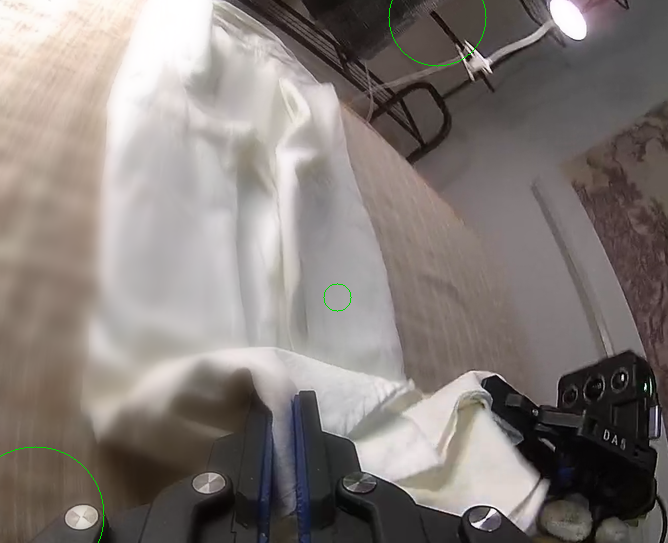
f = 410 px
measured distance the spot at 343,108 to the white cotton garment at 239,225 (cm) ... 40.0
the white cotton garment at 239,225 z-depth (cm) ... 24.5
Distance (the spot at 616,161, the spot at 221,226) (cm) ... 135.4
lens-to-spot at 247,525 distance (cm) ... 7.0
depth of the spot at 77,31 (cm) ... 24.1
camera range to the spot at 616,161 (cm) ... 107.9
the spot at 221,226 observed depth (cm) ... 23.3
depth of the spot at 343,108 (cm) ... 57.5
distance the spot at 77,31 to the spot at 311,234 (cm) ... 25.8
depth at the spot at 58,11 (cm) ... 23.4
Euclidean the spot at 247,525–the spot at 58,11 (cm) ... 38.1
